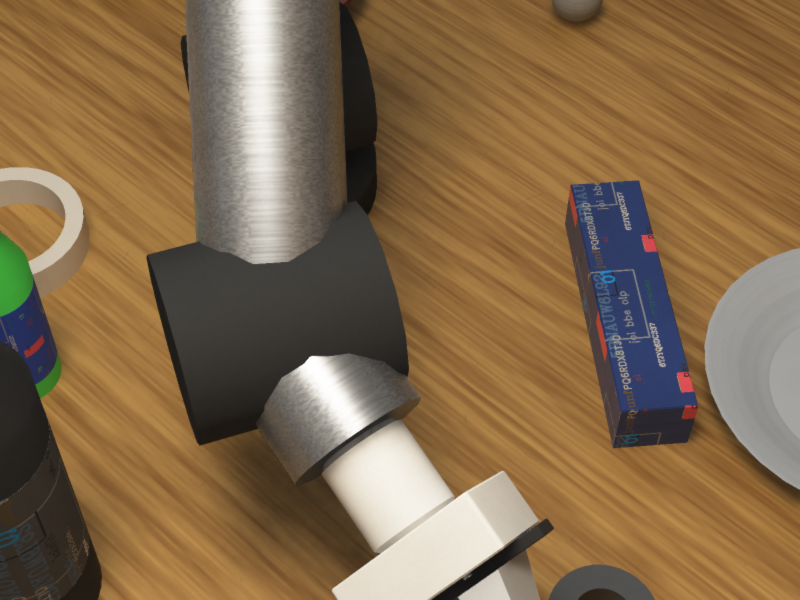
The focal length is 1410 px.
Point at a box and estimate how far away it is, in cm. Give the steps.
Position in the image: (629, 316)
Endpoints: (586, 323), (671, 304)
Size in the image = sqrt((671 - 586)^2 + (323 - 304)^2) = 87 px
Physical size ≈ 5.5 cm
Distance from the camera = focal length * physical size / size in the image = 1410 * 5.5 / 87 = 89.1 cm
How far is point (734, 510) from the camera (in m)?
0.815
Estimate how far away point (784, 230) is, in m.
0.946
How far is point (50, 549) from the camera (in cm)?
70.2
